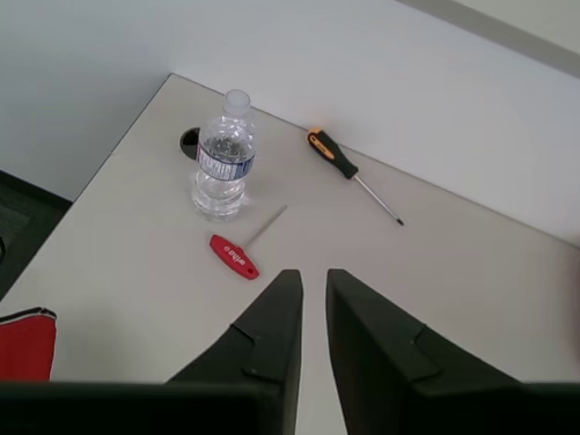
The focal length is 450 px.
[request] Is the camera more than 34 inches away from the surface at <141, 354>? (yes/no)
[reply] No.
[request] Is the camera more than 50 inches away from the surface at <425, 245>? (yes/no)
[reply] No.
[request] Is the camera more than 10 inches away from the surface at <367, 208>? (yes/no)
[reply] Yes.
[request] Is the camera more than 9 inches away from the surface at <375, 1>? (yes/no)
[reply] Yes.
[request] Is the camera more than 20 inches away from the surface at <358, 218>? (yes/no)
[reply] Yes.
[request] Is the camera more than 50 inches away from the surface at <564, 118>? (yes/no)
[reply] No.
